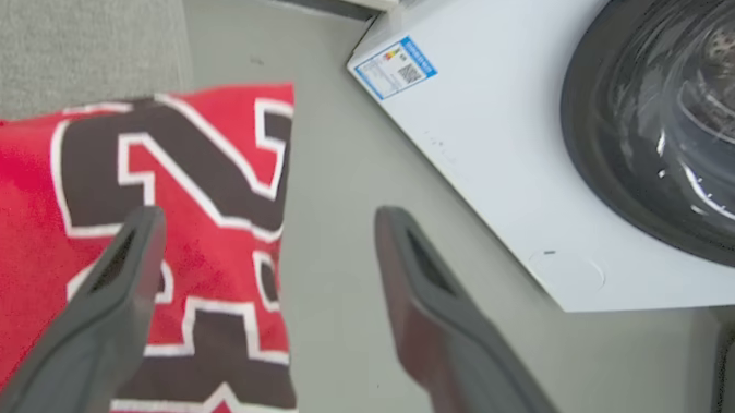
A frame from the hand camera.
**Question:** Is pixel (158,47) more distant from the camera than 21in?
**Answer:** no

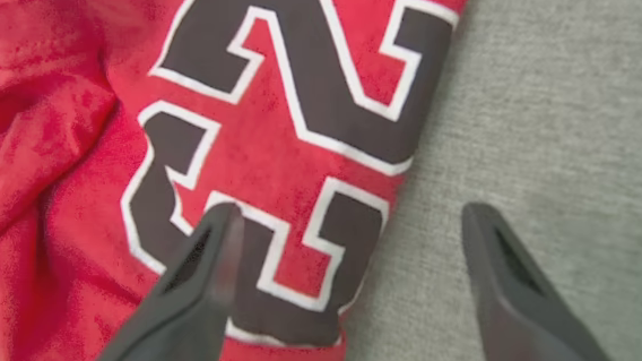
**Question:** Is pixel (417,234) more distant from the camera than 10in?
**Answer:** no

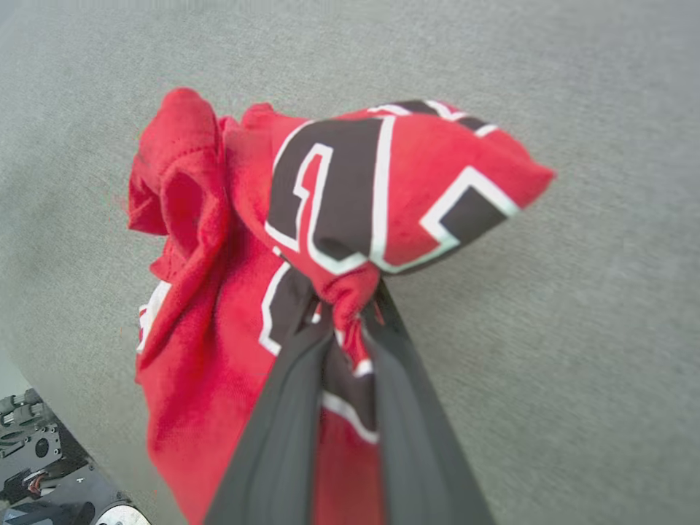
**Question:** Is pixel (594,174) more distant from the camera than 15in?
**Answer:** no

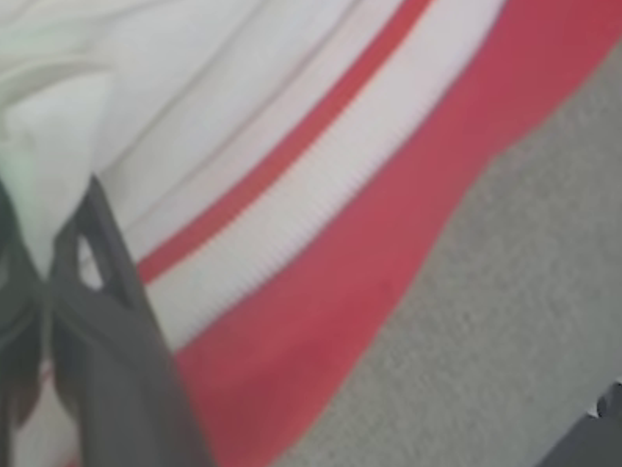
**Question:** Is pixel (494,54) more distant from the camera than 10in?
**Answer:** no

